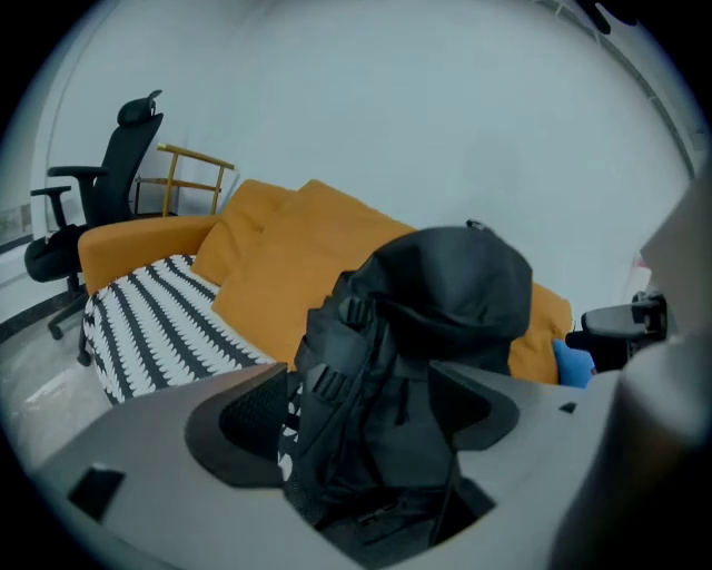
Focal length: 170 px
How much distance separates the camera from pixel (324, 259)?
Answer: 267mm.
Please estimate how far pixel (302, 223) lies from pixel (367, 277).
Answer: 174mm.
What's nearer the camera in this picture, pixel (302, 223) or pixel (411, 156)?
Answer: Pixel (302, 223).
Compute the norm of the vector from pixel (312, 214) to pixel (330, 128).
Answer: 476mm.
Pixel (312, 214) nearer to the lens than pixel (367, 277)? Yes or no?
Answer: No.
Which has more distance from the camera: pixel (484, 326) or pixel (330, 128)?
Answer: Pixel (330, 128).
